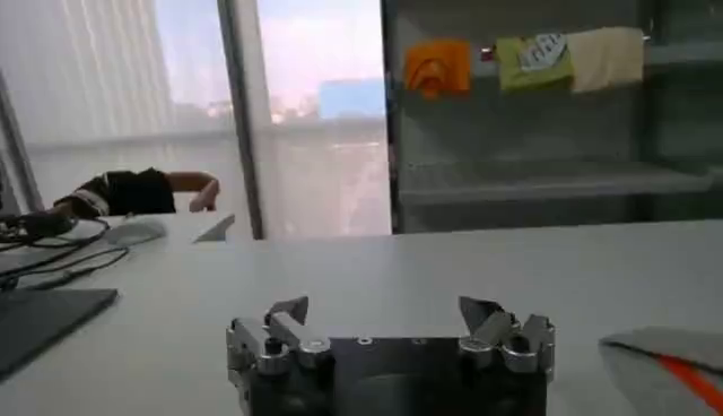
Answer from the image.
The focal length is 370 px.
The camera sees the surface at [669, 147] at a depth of 1.3 meters.
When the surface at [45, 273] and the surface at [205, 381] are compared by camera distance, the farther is the surface at [45, 273].
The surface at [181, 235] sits 0.7 meters from the camera.
